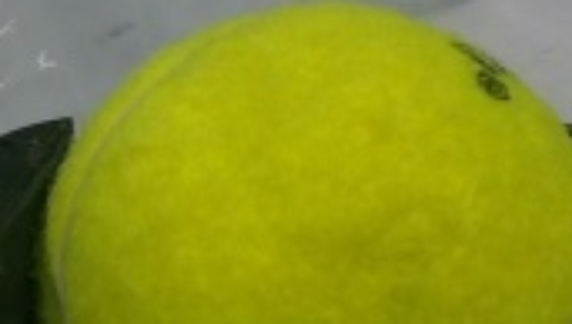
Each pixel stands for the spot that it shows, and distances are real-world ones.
The distance separating point [172, 11] and point [466, 255] is roughly 23.5 cm.
From the viewpoint of this photo, point [172, 11] is 28.4 cm away.
The range from the camera to point [102, 318] is 6.9 cm.
